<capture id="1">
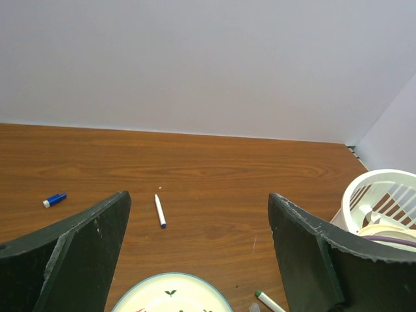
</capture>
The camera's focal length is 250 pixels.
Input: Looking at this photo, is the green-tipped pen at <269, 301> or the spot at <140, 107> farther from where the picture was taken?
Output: The spot at <140, 107>.
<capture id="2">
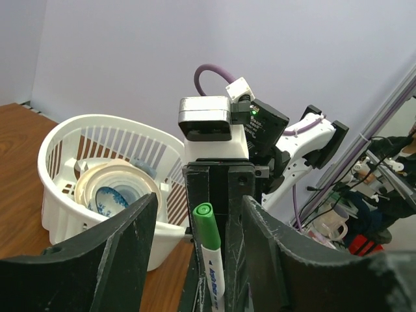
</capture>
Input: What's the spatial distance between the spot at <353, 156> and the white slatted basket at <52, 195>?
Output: About 80.4 cm.
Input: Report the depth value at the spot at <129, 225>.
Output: About 9.5 cm.
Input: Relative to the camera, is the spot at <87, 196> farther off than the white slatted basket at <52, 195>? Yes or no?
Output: Yes.
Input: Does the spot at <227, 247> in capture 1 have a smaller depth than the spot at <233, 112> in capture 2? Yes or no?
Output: No.
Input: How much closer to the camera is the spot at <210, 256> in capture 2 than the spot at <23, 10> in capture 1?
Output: 31.1 cm.
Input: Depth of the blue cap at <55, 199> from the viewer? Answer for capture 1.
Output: About 48.2 cm.
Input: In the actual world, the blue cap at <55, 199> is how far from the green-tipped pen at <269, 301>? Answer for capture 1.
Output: About 44.3 cm.
